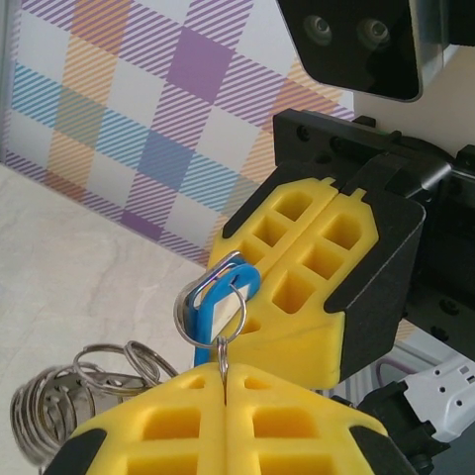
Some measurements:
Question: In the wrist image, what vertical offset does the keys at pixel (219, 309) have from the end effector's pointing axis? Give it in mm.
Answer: Around 12 millimeters up, I think.

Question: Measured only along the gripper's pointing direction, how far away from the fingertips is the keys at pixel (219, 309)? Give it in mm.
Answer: About 15 millimeters, forward only.

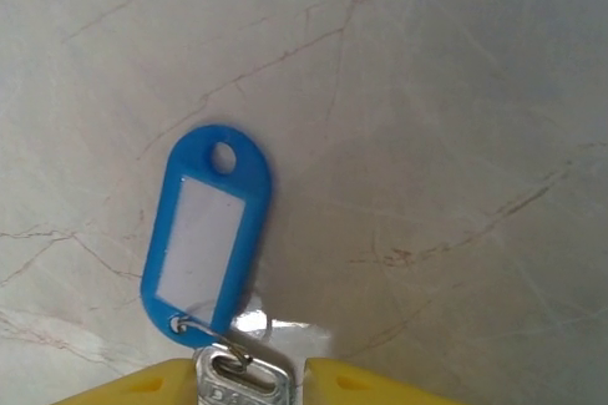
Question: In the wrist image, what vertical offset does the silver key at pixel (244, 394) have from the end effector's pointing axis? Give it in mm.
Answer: Around 13 millimeters down, I think.

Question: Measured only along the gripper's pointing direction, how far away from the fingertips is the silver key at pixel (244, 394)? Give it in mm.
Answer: About 9 millimeters, forward only.

